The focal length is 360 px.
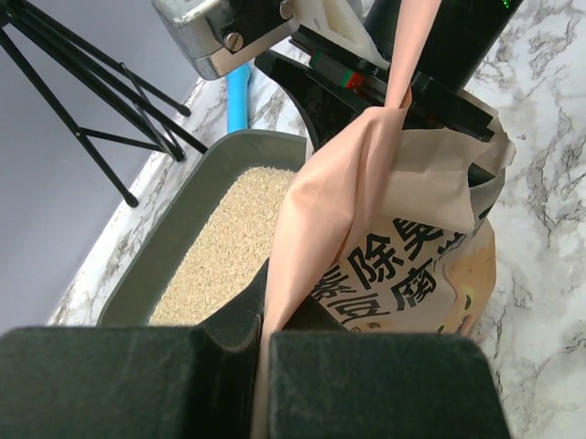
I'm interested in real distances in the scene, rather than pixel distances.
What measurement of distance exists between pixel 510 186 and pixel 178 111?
0.56 metres

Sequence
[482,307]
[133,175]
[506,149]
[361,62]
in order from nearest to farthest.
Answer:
[361,62], [506,149], [482,307], [133,175]

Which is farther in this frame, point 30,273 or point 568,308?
point 30,273

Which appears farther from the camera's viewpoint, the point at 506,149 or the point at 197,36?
the point at 506,149

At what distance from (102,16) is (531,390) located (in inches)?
29.43

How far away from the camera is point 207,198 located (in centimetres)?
52.1

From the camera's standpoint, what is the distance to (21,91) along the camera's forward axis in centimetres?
51.8

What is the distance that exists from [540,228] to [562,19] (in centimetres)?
27.3

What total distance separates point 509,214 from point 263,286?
1.076 feet

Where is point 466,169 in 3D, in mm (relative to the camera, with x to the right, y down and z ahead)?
(67, -21, 139)

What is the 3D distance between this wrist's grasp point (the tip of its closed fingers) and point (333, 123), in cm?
9.9

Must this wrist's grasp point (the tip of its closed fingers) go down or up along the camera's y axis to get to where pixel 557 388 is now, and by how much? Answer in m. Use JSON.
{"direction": "down", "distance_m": 0.111}

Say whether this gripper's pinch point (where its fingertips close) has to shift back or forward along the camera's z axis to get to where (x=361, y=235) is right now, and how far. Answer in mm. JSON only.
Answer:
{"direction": "back", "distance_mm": 49}

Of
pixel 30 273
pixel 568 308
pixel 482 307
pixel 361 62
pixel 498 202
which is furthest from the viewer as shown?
pixel 30 273

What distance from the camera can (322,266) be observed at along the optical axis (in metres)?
0.09

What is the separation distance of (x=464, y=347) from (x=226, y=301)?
17.12 inches

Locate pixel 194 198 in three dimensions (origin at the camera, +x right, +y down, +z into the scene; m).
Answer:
(-0.143, -0.035, 0.507)

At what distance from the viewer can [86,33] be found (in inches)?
22.10

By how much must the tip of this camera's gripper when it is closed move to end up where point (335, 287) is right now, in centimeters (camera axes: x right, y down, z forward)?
(2.3, 0.8, 0.3)

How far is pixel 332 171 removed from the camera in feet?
0.31

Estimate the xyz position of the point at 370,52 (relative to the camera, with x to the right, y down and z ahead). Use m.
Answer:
(0.028, -0.064, 0.134)

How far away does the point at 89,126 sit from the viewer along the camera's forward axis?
572 mm

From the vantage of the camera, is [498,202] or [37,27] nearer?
[498,202]

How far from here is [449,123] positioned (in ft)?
0.49

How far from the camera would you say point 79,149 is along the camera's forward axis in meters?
0.60

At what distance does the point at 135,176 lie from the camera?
675 millimetres

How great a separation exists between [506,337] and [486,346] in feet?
0.06
